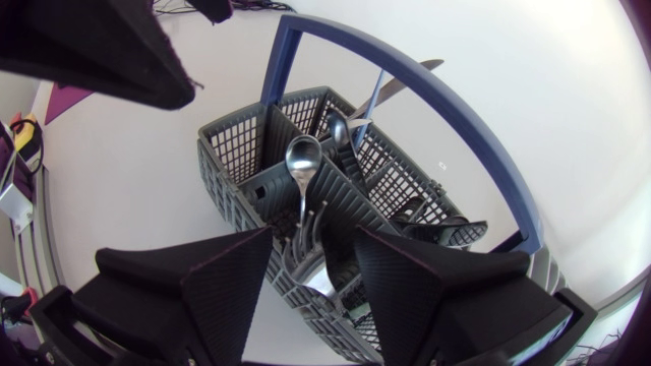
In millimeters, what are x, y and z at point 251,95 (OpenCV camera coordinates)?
(-117, -138, 392)

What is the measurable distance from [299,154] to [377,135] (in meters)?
0.090

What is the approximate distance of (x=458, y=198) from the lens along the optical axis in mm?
370

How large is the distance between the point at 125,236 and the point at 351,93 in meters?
0.477

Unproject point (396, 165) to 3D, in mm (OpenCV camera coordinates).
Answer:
(78, -6, 218)

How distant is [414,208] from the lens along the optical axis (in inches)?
7.95

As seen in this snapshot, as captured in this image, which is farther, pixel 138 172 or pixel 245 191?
pixel 138 172

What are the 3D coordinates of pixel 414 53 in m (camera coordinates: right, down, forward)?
(0.290, -0.350, 0.577)

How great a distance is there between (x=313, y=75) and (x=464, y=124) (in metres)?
0.445

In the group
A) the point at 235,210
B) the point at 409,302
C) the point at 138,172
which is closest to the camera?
the point at 409,302

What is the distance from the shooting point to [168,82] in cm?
4.6

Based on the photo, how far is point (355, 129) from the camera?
0.724ft

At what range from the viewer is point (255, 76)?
42.8 centimetres

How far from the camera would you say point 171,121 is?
0.311 meters

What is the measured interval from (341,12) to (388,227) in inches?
30.33

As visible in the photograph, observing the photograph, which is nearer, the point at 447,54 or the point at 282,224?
the point at 282,224

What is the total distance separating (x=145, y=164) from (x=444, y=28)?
733mm

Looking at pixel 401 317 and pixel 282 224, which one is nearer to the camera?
pixel 401 317

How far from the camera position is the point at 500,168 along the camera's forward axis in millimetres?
77

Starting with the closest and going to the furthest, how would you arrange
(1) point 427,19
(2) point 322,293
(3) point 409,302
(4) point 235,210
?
(3) point 409,302, (2) point 322,293, (4) point 235,210, (1) point 427,19

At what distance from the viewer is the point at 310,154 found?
17.4 cm

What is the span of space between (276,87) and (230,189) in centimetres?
9.8

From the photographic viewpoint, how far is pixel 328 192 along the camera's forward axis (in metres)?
0.193
